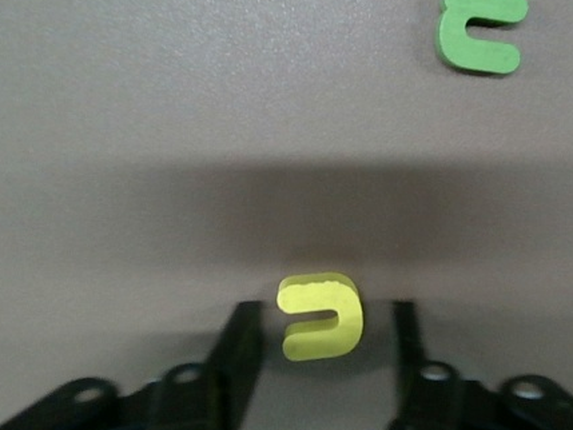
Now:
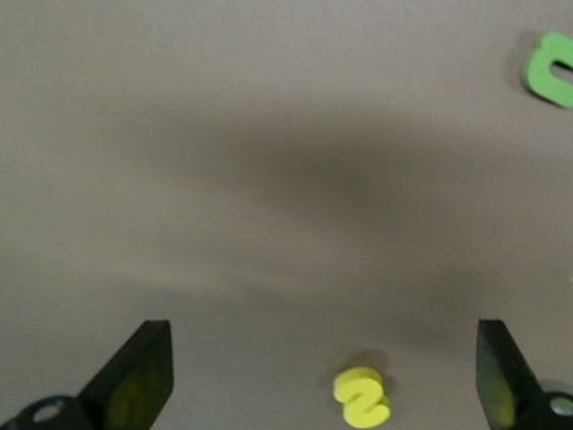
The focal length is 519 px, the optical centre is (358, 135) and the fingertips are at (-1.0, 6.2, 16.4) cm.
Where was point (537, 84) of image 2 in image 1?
[459, 57]
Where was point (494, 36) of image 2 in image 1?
[387, 14]
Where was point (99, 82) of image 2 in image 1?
out of view
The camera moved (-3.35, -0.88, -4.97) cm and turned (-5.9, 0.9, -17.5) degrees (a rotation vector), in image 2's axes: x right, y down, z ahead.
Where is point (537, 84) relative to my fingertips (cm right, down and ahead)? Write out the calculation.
Match in image 1: (459, 57)
Lens distortion: small
With the camera's turn undone = (459, 57) rotated by (5.9, -0.9, 17.5) degrees = (480, 36)
Disparity in x = 480 - 537 = -57 px
Pixels from centre = 480 - 358 = 122 px
Depth = (focal length * move right - pixels from centre * move ahead) / disparity = (519 * (-3.35) - 122 * (-4.97)) / (-57) = (-1738.65 - (-606.34)) / (-57) = -1132.31 / (-57) = 19.9 cm
Right of the camera = (x - centre x) * depth / focal length = (537 - 358) * 19.9 / 519 = 6.9 cm
Down from the camera = (y - centre y) * depth / focal length = (84 - 135) * 19.9 / 519 = -2.0 cm
From the fingertips = (right, down, depth) - fingertips = (6.9, -2.0, 19.9) - (-1.0, 6.2, 16.4) = (7.9, -8.2, 3.5) cm
Between the fingers? no
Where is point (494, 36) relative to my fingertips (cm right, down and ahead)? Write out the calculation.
Match in image 1: (387, 14)
Lens distortion: small
With the camera's turn undone = (387, 14) rotated by (5.9, -0.9, 17.5) degrees = (424, -29)
Disparity in x = 424 - 494 = -70 px
Pixels from centre = 424 - 358 = 66 px
Depth = (focal length * move right - pixels from centre * move ahead) / disparity = (519 * (-3.35) - 66 * (-4.97)) / (-70) = (-1738.65 - (-328.02)) / (-70) = -1410.63 / (-70) = 20.2 cm
Right of the camera = (x - centre x) * depth / focal length = (494 - 358) * 20.2 / 519 = 5.3 cm
Down from the camera = (y - centre y) * depth / focal length = (36 - 135) * 20.2 / 519 = -3.9 cm
From the fingertips = (right, down, depth) - fingertips = (5.3, -3.9, 20.2) - (-1.0, 6.2, 16.4) = (6.3, -10.1, 3.8) cm
Between the fingers? no
